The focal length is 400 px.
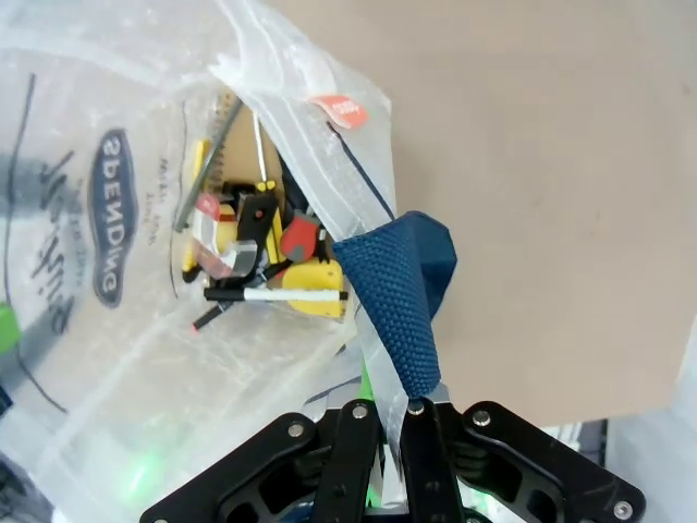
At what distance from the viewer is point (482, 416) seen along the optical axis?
0.099m

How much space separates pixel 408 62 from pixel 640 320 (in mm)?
401

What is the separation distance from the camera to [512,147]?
369 millimetres

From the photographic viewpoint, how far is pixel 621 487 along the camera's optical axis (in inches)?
2.52

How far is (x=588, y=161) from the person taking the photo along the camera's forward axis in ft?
1.178

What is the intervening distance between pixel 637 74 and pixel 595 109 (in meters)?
0.085

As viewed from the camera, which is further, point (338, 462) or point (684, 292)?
point (684, 292)

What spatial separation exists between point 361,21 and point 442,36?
0.086 meters

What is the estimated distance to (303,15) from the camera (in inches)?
14.29

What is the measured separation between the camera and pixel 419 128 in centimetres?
37.7

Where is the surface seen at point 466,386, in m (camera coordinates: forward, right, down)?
(0.428, 0.141, 0.130)

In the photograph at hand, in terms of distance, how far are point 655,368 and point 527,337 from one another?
208 mm

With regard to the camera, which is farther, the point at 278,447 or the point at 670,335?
the point at 670,335

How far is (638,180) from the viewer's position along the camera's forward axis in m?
0.353

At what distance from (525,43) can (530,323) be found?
0.305 metres

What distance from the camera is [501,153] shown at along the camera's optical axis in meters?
0.371

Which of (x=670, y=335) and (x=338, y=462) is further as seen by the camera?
(x=670, y=335)

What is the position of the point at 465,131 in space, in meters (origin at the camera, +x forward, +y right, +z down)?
(0.372, 0.124, -0.142)

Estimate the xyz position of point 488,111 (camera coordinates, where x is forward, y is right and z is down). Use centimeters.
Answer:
(36.4, 14.8, -16.3)

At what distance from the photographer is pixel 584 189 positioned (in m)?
0.366

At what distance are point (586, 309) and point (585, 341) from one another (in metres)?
0.039
